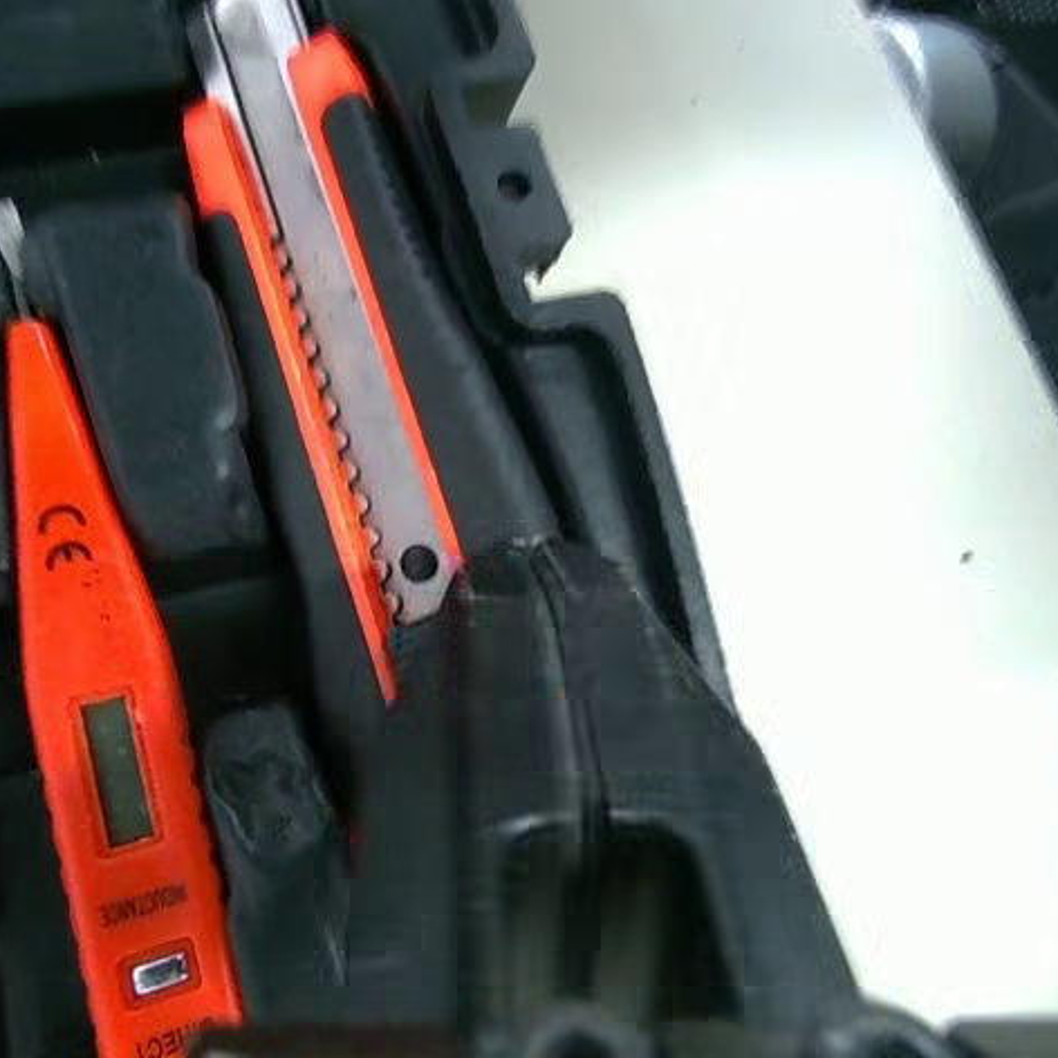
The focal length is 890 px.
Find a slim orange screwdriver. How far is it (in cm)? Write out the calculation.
Position in the image: (101, 682)
Endpoints: (22, 641), (158, 612)
Size in the image = √((158 - 22)² + (641 - 612)²) = 139 px
Actual size ≈ 1.6 cm
Distance from the camera = focal length · actual size / size in the image = 890 · 1.6 / 139 = 10.2 cm
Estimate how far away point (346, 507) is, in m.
0.116
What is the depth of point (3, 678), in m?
0.113
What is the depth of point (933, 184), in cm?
17.3
